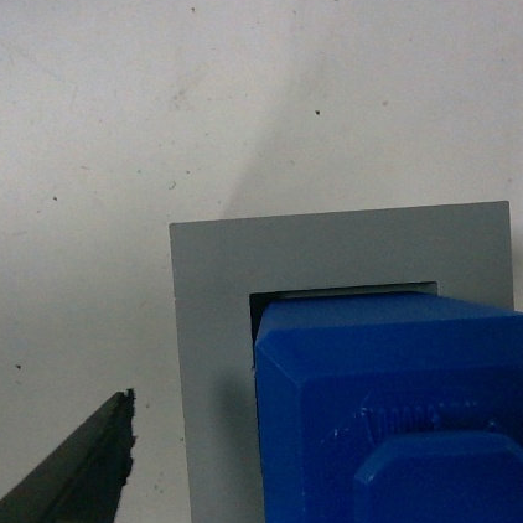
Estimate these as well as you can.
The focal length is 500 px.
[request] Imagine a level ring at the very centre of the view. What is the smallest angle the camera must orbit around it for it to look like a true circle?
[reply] 2 degrees
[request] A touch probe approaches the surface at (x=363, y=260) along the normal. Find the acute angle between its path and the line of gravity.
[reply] 0 degrees
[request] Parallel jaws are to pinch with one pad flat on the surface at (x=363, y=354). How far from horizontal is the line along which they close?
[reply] 48 degrees
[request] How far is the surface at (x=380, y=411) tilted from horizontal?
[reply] 21 degrees
